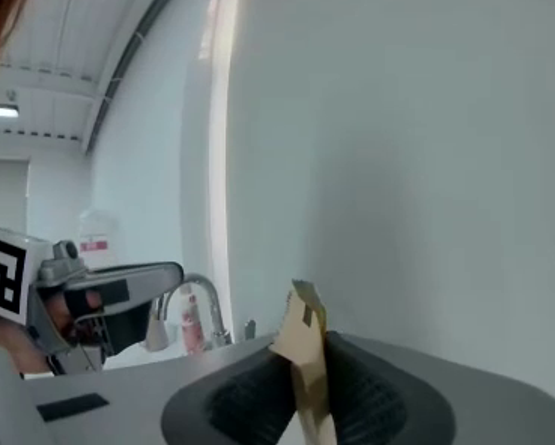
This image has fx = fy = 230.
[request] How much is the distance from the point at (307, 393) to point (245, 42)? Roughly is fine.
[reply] It's about 1101 millimeters.
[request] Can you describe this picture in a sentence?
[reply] Dark gripper fingers hold a thin tan object above a grey surface in front of a pale wall, with another hand-held device, a curved metal faucet and a bottle off to the left.
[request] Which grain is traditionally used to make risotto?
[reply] Rice
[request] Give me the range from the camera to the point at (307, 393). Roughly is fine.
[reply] The depth is 79 millimeters.
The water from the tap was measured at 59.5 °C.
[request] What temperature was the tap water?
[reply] 59.5 °C
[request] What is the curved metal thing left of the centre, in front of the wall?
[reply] A faucet
